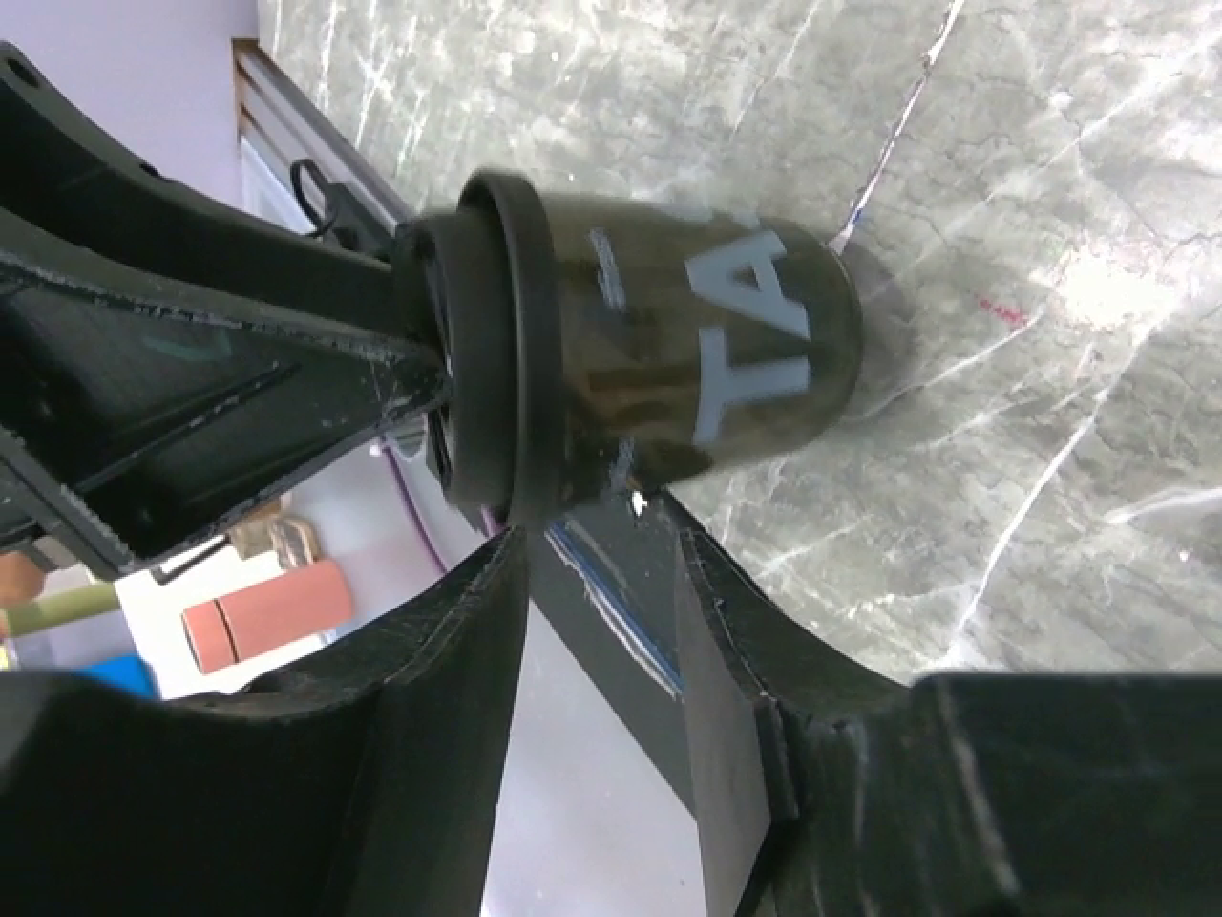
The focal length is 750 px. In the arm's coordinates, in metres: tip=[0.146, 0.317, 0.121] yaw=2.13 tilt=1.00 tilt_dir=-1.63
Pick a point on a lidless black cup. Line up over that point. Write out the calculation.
Lidless black cup: at (638, 344)
Going straight down, the gripper lands at: (909, 435)
Gap right in the image ≈ -0.013 m
Gap up in the image ≈ 0.035 m
Image right, in the arm's axes = (cos(yaw), sin(yaw)) = (cos(2.13), sin(2.13)) = (-0.531, 0.848)
Image up, in the arm's axes = (-sin(yaw), cos(yaw)) = (-0.848, -0.531)
Move = gap right × image right + gap up × image up = -0.013 × (-0.531, 0.848) + 0.035 × (-0.848, -0.531) = (-0.023, -0.030) m
Target = tip + move = (0.146, 0.317) + (-0.023, -0.030) = (0.123, 0.287) m
Length of the move = √((-0.023)² + (-0.030)²) = 0.038 m
Lined up already (within 0.02 m)? 0.038 ≥ 0.02, so no
